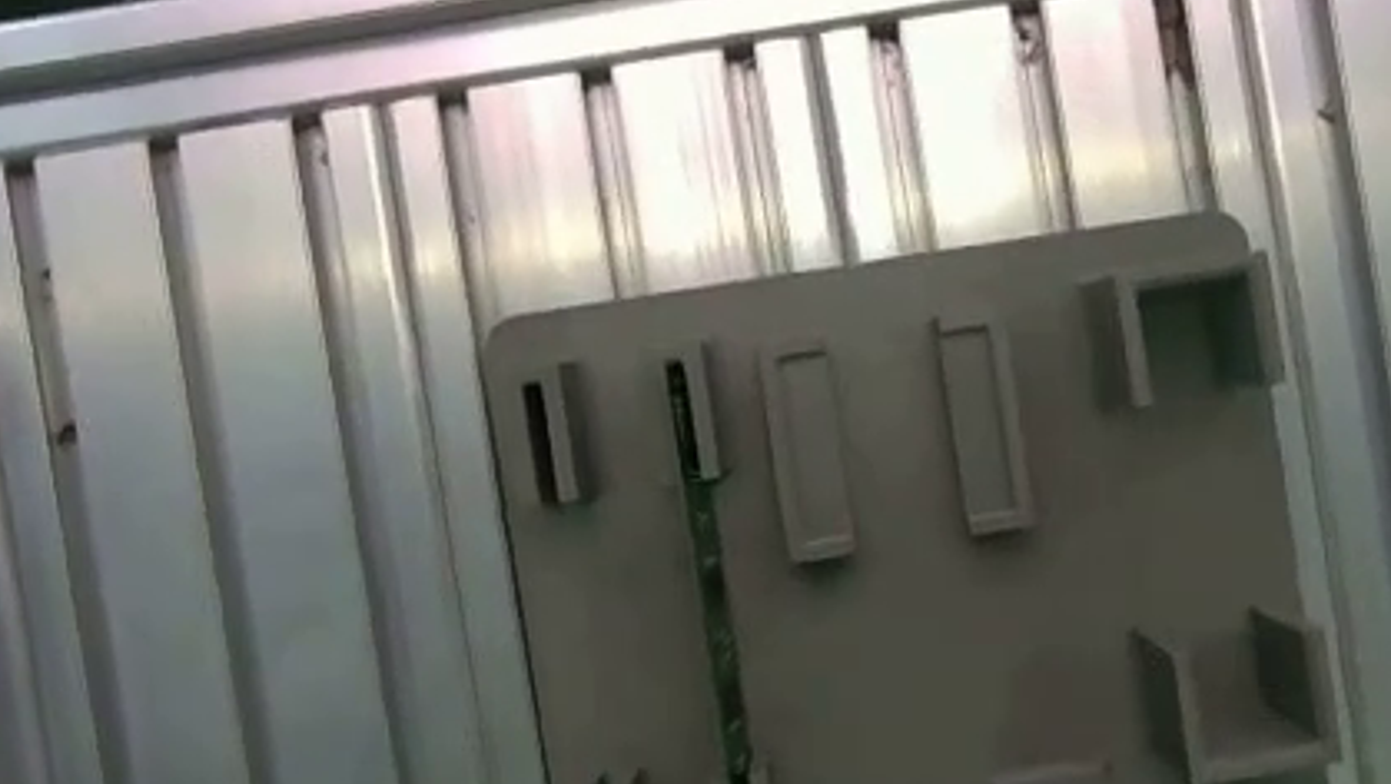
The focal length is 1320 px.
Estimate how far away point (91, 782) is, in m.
0.352
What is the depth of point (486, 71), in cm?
35.7
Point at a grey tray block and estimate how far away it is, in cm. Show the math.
Pixel: (961, 533)
Opposite edges: (532, 657), (1289, 537)
Span in the image = sqrt((1289 - 532)^2 + (657 - 537)^2) = 766 px
True span: about 20.5 cm
Distance = focal length * true span / span in the image = 1320 * 20.5 / 766 = 35.3 cm
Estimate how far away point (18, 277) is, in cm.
35.4
